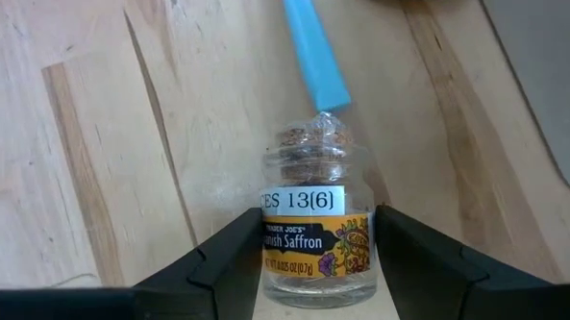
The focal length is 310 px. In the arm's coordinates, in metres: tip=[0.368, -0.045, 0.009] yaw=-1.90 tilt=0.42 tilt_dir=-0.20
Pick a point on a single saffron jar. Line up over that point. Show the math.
Single saffron jar: pixel (311, 235)
Where the gripper would land: (326, 224)
Offset right in the picture ~ -0.005 m
Offset up in the picture ~ -0.002 m
Picture right, in the arm's axes = (cos(yaw), sin(yaw)) = (cos(-1.90), sin(-1.90)) = (-0.323, -0.946)
Picture up, in the arm's axes = (-sin(yaw), cos(yaw)) = (0.946, -0.323)
Move = offset right * picture right + offset up * picture up = -0.005 * (-0.323, -0.946) + (-0.002) * (0.946, -0.323) = (0.000, 0.005) m
Target = tip + move = (0.368, -0.045) + (0.000, 0.005) = (0.368, -0.040) m
Length of the move = sqrt(0.000**2 + 0.005**2) = 0.005 m
Already lined up (within 0.02 m)? 0.005 < 0.02, so yes
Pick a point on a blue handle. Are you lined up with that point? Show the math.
Blue handle: pixel (315, 52)
Where the gripper would land: (326, 224)
Offset right in the picture ~ -0.004 m
Offset up in the picture ~ 0.065 m
Picture right, in the arm's axes = (cos(yaw), sin(yaw)) = (cos(-1.90), sin(-1.90)) = (-0.323, -0.946)
Picture up, in the arm's axes = (-sin(yaw), cos(yaw)) = (0.946, -0.323)
Move = offset right * picture right + offset up * picture up = -0.004 * (-0.323, -0.946) + 0.065 * (0.946, -0.323) = (0.063, -0.017) m
Target = tip + move = (0.368, -0.045) + (0.063, -0.017) = (0.431, -0.062) m
Length of the move = sqrt(0.063**2 + (-0.017)**2) = 0.065 m
Lined up (within 0.02 m)? 0.065 >= 0.02, so no
